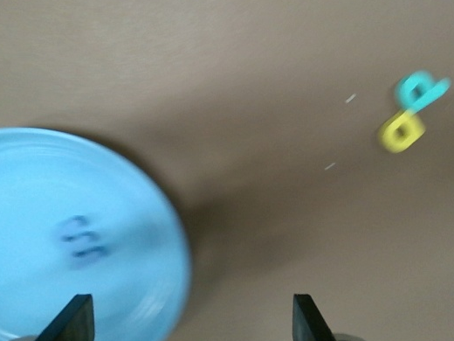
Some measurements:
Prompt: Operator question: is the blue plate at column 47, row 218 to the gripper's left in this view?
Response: Yep

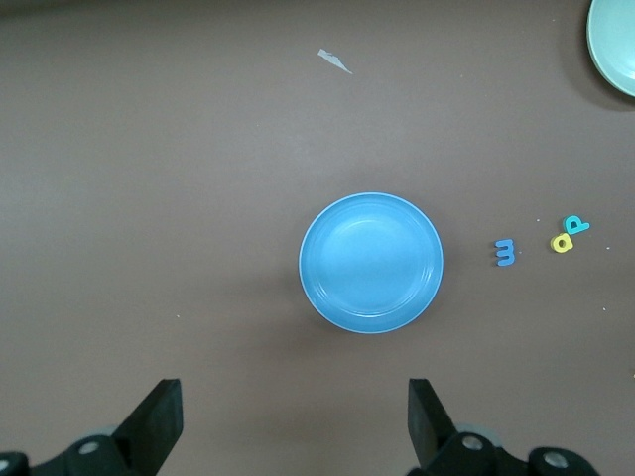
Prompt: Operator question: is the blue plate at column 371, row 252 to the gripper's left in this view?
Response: Nope

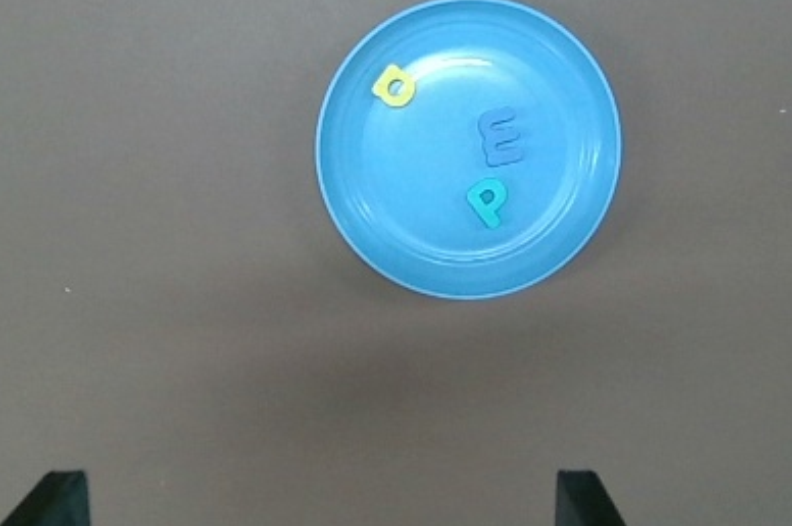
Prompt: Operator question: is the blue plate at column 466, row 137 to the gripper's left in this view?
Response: Nope

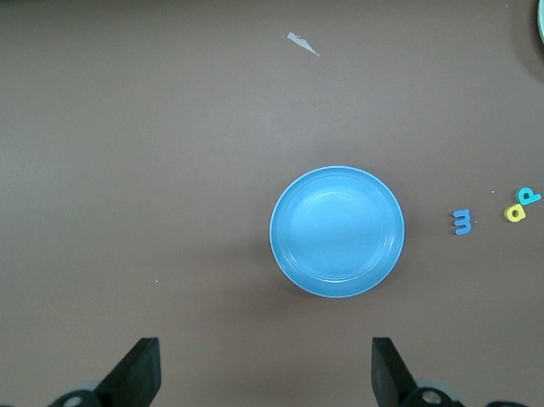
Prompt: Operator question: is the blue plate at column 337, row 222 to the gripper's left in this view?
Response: Nope

